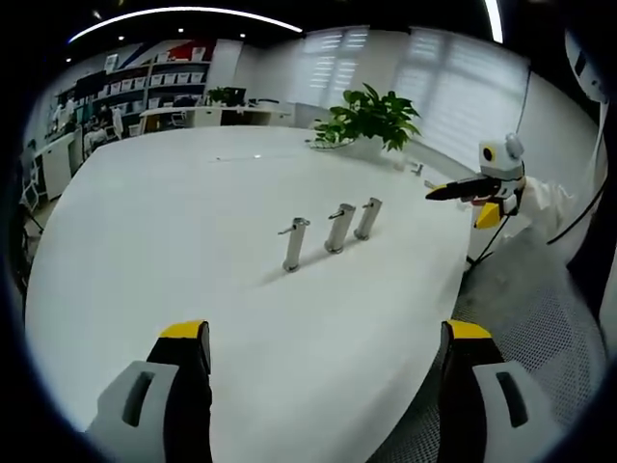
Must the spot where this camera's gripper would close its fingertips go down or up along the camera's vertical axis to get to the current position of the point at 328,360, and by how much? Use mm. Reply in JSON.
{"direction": "down", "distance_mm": 49}

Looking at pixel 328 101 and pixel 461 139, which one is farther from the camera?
pixel 328 101

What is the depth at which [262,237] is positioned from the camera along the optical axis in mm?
260

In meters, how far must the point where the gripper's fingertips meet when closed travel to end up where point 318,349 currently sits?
0.059

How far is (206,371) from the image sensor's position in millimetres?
70

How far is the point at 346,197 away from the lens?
439 mm

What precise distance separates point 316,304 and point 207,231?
0.169 meters

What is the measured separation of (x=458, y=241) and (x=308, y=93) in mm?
3684

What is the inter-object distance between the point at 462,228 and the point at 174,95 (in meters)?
5.281

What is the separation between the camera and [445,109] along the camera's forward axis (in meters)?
1.666

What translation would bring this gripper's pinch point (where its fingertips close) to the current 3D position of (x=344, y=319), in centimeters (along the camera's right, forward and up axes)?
(2.0, 7.4, -2.6)

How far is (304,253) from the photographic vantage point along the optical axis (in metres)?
0.257

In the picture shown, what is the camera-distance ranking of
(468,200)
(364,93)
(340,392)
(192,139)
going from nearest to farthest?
(340,392)
(468,200)
(192,139)
(364,93)

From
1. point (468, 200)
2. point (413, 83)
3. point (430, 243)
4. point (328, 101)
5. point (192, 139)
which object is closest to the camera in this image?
point (468, 200)

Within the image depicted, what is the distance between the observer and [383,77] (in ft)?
6.681

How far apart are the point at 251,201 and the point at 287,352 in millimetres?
253

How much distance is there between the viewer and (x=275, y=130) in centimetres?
99.2

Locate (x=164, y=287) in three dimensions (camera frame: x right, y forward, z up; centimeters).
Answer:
(-15.6, 15.4, -5.3)

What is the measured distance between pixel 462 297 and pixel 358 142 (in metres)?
0.756

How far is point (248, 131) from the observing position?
0.839 meters

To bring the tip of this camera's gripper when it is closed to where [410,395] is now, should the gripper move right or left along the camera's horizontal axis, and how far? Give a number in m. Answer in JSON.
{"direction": "right", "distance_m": 0.078}

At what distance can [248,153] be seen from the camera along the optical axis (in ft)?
1.772

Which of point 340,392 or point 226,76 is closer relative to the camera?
point 340,392

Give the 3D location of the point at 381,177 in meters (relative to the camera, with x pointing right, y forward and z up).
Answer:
(0.215, 0.679, 0.203)

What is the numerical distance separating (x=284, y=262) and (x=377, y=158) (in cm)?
96.1

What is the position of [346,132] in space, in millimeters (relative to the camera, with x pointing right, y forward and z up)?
(108, 768, 428)

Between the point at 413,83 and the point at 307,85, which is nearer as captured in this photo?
the point at 413,83
